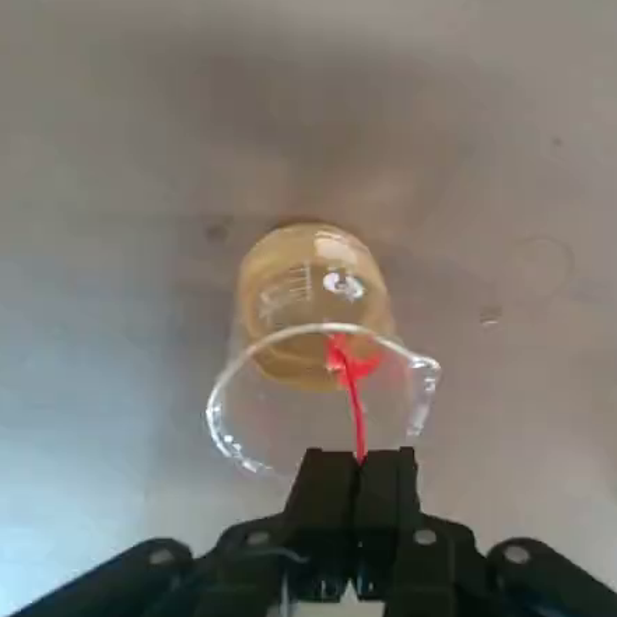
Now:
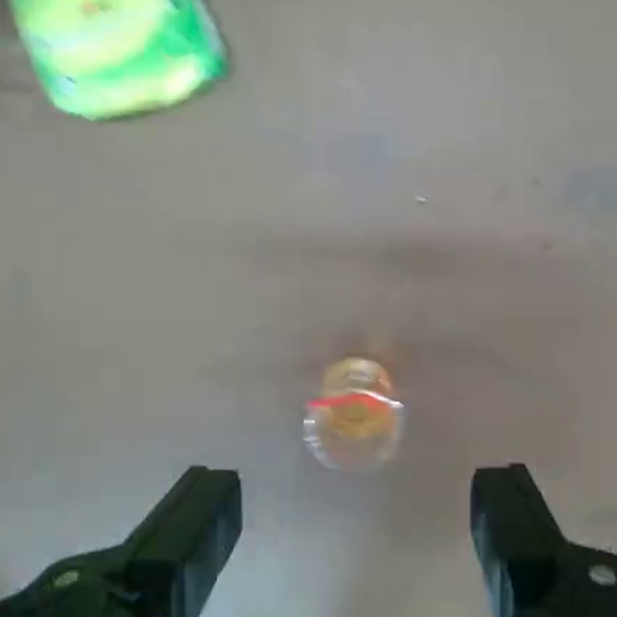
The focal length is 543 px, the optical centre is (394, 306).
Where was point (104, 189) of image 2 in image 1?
out of view
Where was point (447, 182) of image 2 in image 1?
out of view
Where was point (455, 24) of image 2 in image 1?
out of view
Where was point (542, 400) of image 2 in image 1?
out of view
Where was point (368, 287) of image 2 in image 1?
[370, 71]
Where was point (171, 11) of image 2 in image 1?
out of view
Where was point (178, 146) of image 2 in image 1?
out of view
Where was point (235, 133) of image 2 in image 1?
out of view
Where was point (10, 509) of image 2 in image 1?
out of view
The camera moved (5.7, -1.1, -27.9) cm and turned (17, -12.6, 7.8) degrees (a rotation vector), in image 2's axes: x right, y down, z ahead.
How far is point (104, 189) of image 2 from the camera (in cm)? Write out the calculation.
Match in image 1: out of view, so can't triangulate
Estimated depth ≈ 49.5 cm
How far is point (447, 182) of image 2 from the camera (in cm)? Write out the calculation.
Match in image 1: out of view, so can't triangulate
Estimated depth ≈ 49.5 cm
